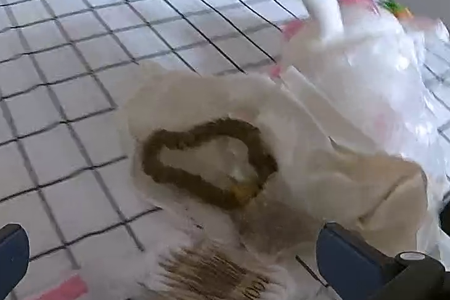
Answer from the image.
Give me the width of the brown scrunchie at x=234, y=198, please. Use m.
0.075 m or so.
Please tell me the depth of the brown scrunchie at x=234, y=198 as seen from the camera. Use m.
About 0.272 m from the camera.
